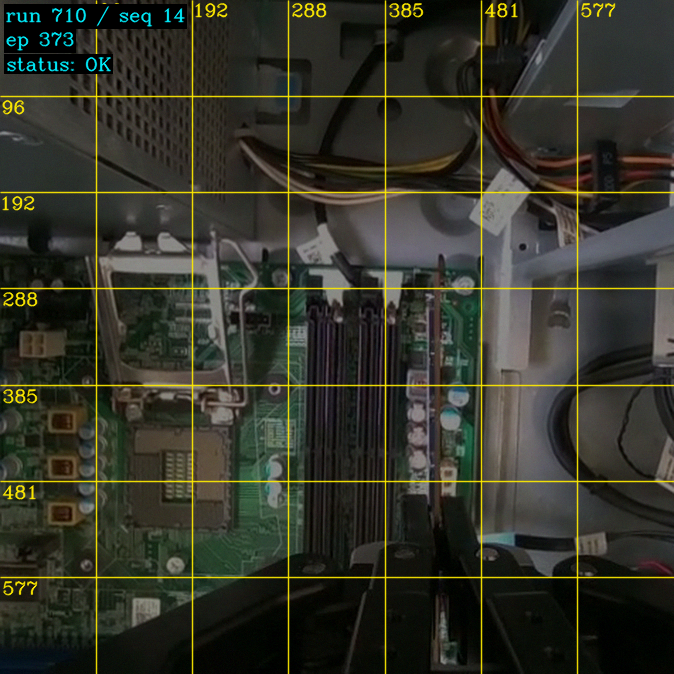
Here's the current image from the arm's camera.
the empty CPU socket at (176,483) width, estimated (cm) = 4.0
